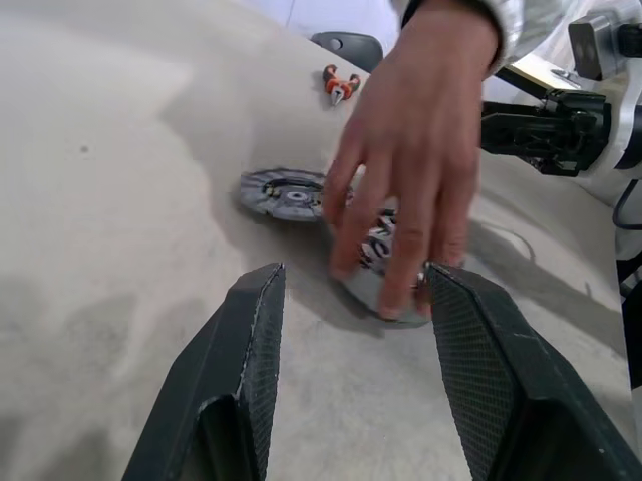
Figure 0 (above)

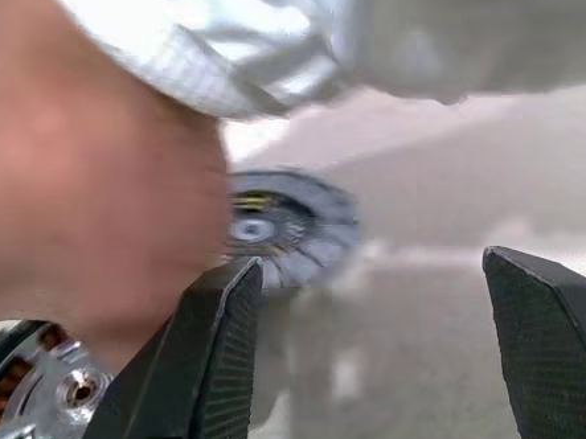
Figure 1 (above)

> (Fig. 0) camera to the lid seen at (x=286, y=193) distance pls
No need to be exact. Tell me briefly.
25 centimetres.
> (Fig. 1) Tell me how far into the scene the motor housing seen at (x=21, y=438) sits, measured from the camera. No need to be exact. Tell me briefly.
Depth: 15 centimetres.
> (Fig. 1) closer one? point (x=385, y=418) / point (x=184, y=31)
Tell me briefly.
That would be point (x=184, y=31).
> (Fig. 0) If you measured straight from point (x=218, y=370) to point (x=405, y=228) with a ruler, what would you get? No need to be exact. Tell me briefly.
I get 15 centimetres.
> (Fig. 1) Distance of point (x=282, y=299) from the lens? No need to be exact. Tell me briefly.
Maybe 18 centimetres.
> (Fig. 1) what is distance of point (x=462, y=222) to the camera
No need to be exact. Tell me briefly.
About 19 centimetres.
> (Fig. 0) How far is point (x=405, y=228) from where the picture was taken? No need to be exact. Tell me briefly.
Around 19 centimetres.
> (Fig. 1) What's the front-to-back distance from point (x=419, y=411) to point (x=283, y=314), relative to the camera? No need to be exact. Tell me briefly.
Looks like 3 centimetres.
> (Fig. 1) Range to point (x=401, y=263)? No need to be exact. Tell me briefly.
Looks like 18 centimetres.
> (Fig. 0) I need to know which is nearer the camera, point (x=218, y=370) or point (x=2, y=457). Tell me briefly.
Going with point (x=218, y=370).
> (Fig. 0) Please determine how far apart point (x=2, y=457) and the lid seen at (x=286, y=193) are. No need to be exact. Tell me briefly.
Best guess: 18 centimetres.
